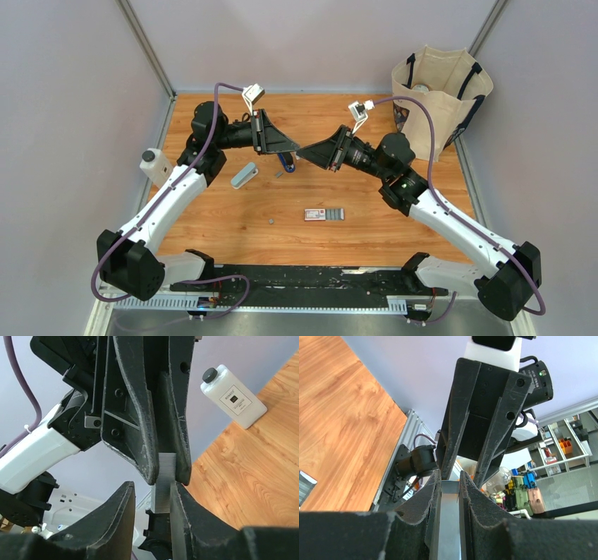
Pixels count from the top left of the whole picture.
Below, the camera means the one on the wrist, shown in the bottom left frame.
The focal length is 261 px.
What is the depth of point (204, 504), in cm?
65.2
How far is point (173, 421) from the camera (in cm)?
15.8
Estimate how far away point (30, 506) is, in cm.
44.1
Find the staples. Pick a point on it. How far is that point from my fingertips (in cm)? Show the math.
Where the fingertips would meet: at (141, 487), depth ≈ 14.9 cm
Staples: at (164, 479), depth ≈ 14.8 cm
Ahead = object depth - fingertip depth = 14.8 - 14.9 = -0.1 cm
Right of the fingertips ≈ 1.3 cm
Down from the fingertips ≈ -0.5 cm
Distance = √(ahead² + right² + down²) = √((-0.1)² + 1.3² + (-0.5)²) = 1.4 cm
